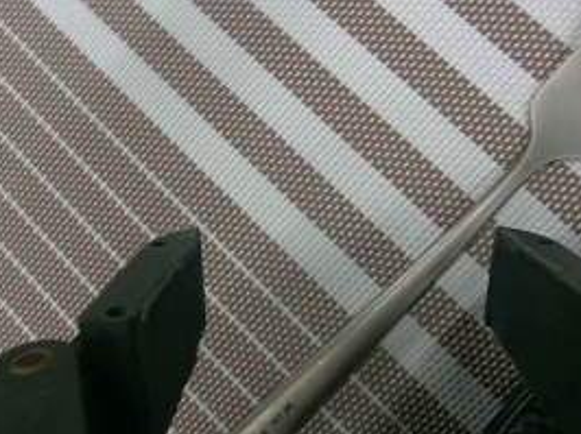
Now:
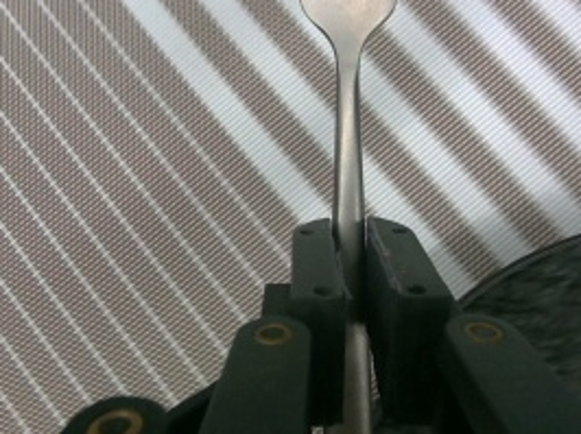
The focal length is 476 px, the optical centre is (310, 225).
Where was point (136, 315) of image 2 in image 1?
hidden
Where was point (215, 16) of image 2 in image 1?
[171, 30]
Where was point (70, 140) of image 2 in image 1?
[28, 209]
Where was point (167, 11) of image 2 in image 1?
[114, 35]
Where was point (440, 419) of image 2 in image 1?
on the gripper
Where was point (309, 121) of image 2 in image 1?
[303, 144]
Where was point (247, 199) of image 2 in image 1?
[242, 253]
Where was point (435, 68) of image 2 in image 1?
[459, 50]
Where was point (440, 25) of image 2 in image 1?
out of view
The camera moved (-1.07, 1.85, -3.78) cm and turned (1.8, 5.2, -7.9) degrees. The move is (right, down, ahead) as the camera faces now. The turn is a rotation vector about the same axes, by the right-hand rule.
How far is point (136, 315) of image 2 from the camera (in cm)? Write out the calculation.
Same point in image 1: hidden, so can't triangulate
Estimated depth ≈ 17.4 cm
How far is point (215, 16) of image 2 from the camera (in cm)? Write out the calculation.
Same point in image 1: (171, 30)
Lens distortion: small
Without the rotation = (171, 30) rotated by (-1.8, -5.2, 7.9) degrees = (153, 22)
Shift in x = 153 - 215 = -62 px
Pixels from centre = 153 - 310 = -157 px
Depth = (focal length · move right - pixels from centre · move ahead) / shift = (476 · (-1.07) - (-157) · (-3.78)) / (-62) = (-509.32 - 593.46) / (-62) = -1102.78 / (-62) = 17.8 cm
